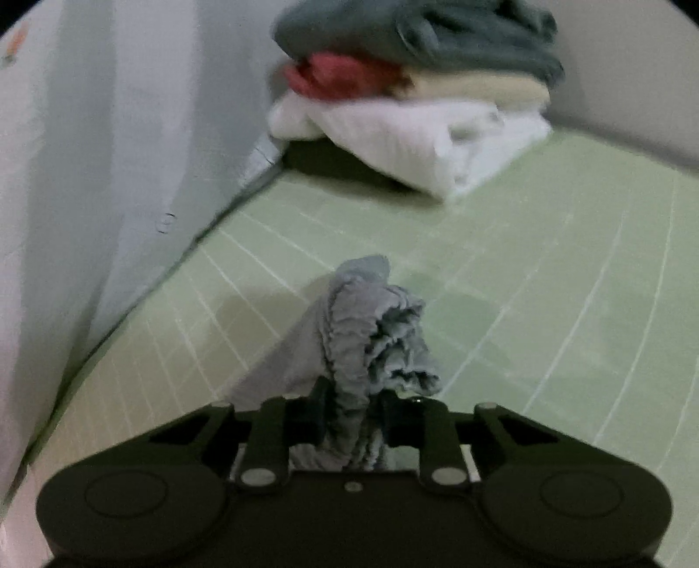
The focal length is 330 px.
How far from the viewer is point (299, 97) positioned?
1.004ft

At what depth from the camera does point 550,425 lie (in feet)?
0.467

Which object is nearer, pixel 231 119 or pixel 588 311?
pixel 588 311

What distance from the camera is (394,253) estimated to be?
26.9cm

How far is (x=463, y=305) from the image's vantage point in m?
0.213

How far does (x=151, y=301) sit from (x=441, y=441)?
44.5 centimetres

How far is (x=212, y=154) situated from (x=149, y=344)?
25.8 cm

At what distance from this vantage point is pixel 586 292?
0.178 m

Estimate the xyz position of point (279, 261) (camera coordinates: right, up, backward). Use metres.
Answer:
(-0.079, 0.043, -0.327)

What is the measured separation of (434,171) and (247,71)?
1.076 feet

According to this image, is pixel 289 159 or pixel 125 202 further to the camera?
pixel 289 159

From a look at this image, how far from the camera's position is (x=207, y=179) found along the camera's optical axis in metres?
0.384

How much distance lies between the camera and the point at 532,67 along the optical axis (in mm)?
204

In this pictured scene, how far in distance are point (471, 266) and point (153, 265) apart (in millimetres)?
399

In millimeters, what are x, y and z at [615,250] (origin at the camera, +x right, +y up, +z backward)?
(196, 40, -185)

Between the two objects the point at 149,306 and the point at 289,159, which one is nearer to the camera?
the point at 149,306

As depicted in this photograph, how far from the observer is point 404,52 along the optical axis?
159 millimetres

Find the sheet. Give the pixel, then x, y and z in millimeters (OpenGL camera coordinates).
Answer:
[545,284], at (130, 13, -196)

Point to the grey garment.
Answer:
[371,331]
